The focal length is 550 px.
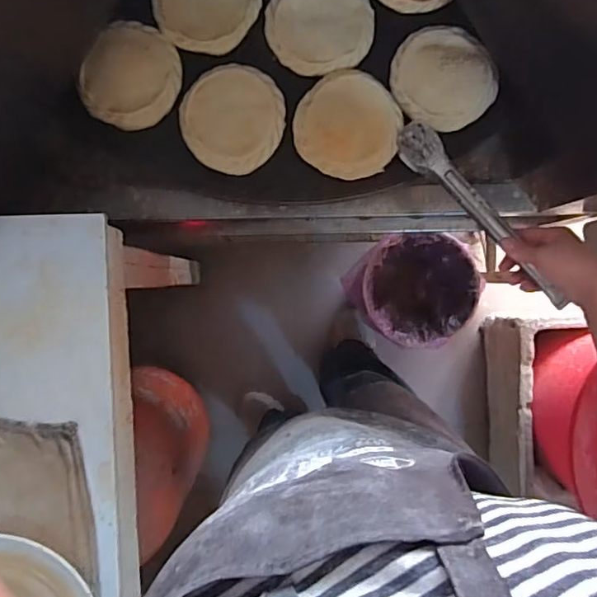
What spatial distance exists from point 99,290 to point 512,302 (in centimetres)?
105.3

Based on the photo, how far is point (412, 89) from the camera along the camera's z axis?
0.69 meters

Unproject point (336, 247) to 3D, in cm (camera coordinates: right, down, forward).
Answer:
(9.0, -12.1, 130.8)

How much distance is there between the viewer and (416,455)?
1.339 feet

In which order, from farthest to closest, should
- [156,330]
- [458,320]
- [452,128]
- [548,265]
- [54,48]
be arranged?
[156,330], [458,320], [452,128], [54,48], [548,265]

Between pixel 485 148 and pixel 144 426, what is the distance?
670mm

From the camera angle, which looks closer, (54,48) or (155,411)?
(54,48)

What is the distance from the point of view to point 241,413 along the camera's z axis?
132.1 centimetres

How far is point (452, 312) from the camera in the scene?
1174 millimetres

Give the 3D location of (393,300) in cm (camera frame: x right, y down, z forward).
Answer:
(23.4, 0.5, 134.9)

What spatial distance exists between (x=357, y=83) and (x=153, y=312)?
31.21 inches

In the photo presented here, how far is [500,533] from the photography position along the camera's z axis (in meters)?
0.27

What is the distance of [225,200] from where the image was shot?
0.77m

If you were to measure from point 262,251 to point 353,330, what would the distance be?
0.29 m

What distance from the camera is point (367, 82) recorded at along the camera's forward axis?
26.56 inches

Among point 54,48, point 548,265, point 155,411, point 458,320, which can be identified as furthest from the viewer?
point 458,320

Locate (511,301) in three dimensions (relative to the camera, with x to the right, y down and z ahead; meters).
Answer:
(0.526, 0.007, 1.351)

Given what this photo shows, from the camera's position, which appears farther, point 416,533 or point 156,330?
point 156,330

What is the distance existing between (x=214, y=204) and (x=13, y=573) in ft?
1.63

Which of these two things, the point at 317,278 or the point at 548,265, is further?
the point at 317,278

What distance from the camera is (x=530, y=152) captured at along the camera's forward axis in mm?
714

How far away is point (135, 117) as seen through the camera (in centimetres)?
69.5

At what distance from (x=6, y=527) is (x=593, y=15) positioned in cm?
80.2
